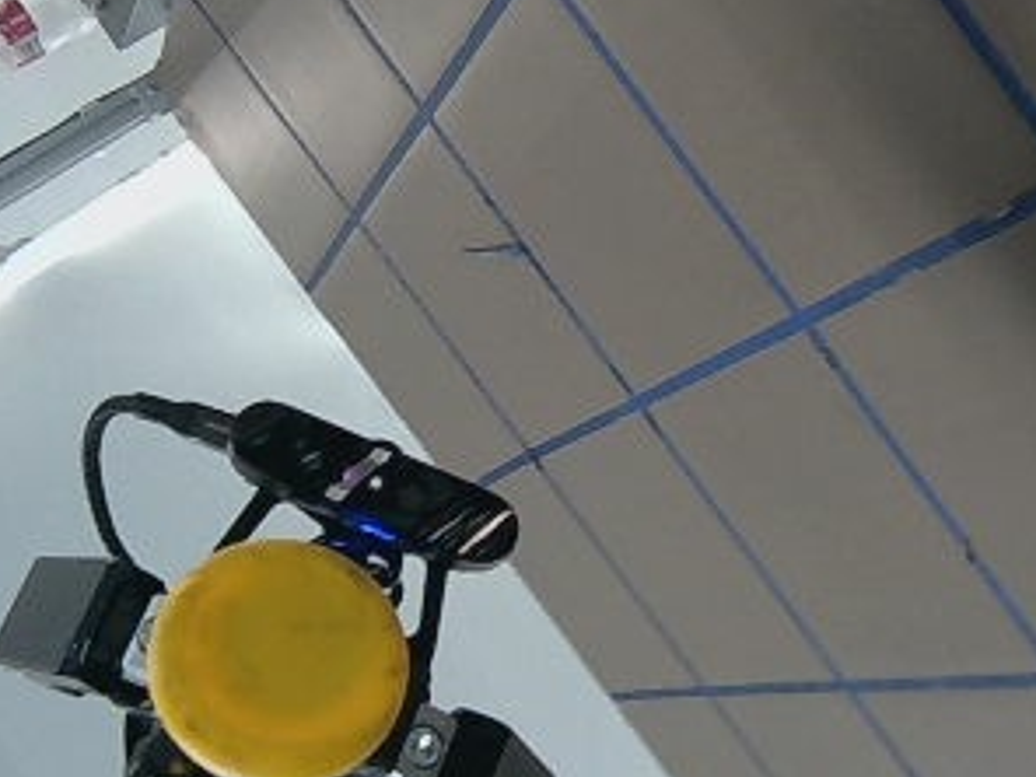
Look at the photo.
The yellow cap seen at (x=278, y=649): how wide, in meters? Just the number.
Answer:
0.05
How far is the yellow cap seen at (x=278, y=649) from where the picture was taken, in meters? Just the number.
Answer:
0.29
